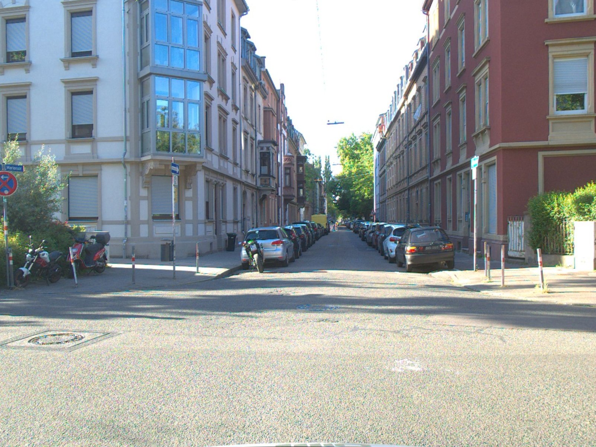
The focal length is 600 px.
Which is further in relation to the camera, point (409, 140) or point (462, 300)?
point (409, 140)

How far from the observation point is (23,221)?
1788cm

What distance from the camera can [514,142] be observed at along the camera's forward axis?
21351mm

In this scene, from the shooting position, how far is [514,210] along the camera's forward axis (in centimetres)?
2136

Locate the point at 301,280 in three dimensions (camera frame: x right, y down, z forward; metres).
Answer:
(0.10, 1.55, 17.27)

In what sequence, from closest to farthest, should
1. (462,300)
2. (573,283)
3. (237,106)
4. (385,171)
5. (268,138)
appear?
1. (462,300)
2. (573,283)
3. (237,106)
4. (268,138)
5. (385,171)

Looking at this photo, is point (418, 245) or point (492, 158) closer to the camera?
point (418, 245)

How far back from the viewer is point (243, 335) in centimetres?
830

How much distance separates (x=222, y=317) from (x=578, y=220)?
1265 cm

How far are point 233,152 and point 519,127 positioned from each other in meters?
18.2

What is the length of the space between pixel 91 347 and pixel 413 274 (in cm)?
1317

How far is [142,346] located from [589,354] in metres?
5.39

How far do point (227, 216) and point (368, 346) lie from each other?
2626 cm

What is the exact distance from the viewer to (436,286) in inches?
618

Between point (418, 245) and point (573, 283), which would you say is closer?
point (573, 283)

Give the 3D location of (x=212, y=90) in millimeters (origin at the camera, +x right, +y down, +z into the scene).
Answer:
(-4237, -6236, 29546)

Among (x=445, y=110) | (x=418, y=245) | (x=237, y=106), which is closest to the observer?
(x=418, y=245)

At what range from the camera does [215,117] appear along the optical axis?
1196 inches

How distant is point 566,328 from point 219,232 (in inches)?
951

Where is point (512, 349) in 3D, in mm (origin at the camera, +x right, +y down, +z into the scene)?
(2535, 1426, 7161)

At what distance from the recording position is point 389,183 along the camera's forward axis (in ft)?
232

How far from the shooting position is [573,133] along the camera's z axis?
2088 cm

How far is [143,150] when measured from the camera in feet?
81.9
